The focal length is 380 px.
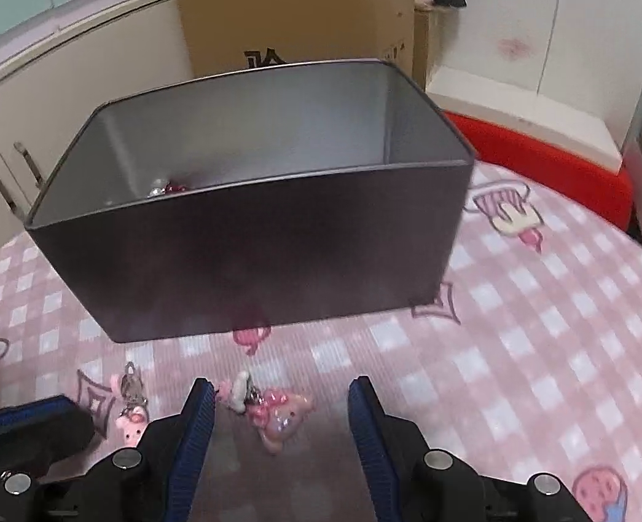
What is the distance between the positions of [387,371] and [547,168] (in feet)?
3.558

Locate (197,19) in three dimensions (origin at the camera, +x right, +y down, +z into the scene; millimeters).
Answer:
(-258, -548, 695)

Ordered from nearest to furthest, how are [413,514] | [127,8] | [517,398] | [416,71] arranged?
[413,514]
[517,398]
[127,8]
[416,71]

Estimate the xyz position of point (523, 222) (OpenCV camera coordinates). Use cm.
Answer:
(11.1, -2.3, 18.6)

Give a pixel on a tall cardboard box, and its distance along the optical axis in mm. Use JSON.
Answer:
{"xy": [300, 4], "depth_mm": 592}

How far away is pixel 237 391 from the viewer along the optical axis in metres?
0.123

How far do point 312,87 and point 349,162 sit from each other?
5.0 centimetres

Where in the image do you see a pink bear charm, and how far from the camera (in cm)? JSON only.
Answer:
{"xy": [281, 416], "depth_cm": 11.8}

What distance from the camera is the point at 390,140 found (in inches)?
7.60

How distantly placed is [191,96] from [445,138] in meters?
0.117

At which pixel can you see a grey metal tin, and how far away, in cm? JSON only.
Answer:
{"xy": [250, 250], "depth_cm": 11.6}

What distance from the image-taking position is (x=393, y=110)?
0.576 ft

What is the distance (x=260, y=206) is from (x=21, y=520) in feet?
0.320

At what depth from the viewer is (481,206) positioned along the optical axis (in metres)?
0.194

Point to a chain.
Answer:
[134,425]

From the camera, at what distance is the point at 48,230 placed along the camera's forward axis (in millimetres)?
95

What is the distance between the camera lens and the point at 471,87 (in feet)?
3.526

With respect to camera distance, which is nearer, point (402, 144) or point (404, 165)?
point (404, 165)

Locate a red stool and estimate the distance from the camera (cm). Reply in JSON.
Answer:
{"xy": [558, 158], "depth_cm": 91.0}

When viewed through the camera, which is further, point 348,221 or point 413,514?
point 348,221

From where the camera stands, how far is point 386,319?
0.491 ft

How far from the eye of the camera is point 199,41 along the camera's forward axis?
74.1cm
